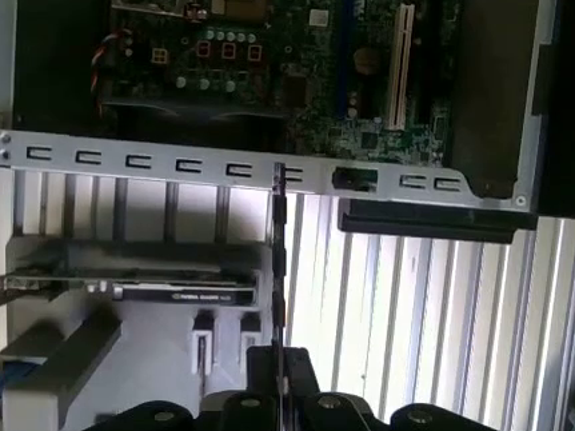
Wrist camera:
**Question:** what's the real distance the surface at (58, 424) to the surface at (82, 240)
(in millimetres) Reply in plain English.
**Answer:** The vector from the surface at (58, 424) to the surface at (82, 240) has a length of 159 mm.

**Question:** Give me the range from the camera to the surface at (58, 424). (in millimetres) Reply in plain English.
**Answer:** The photo places the surface at (58, 424) at a depth of 266 mm.

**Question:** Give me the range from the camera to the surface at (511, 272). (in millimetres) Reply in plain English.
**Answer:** The camera is separated from the surface at (511, 272) by 422 mm.

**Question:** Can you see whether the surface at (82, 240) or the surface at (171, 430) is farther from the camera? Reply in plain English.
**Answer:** Ranking the surface at (82, 240) and the surface at (171, 430) by depth, the farther comes out as the surface at (82, 240).

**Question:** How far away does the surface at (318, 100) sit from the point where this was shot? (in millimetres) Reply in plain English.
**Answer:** Along the camera's viewing axis, the surface at (318, 100) is 384 mm out.

